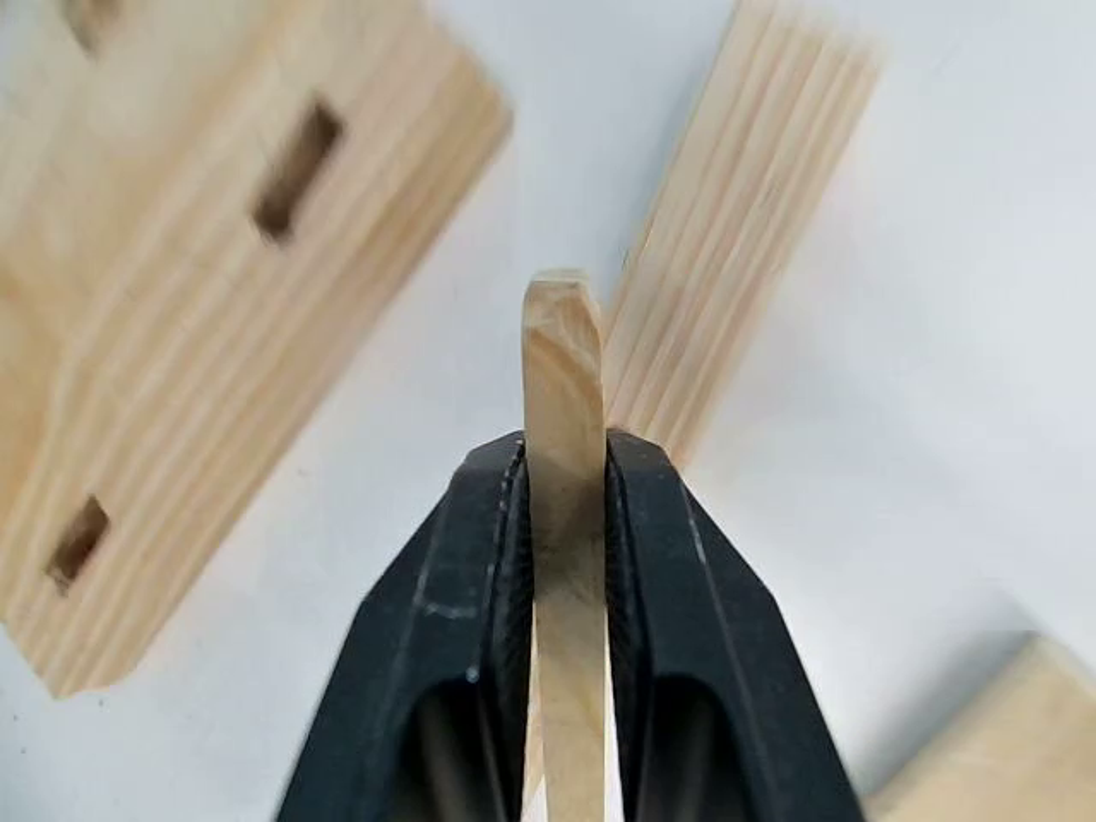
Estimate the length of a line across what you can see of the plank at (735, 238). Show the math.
Real size ≈ 4.2 cm
Edge pixels: (654, 203), (787, 261)
Apparent size = √((787 - 654)² + (261 - 203)²) = 145 px
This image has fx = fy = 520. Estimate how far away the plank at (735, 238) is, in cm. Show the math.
Distance from the camera = focal length × real size / apparent size = 520 × 4.2 / 145 = 15.1 cm
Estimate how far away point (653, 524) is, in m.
0.068
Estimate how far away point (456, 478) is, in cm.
8.0
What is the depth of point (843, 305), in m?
0.147
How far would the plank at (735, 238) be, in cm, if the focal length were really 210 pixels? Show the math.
Distance from the camera = focal length × real size / apparent size = 210 × 4.2 / 145 = 6.1 cm
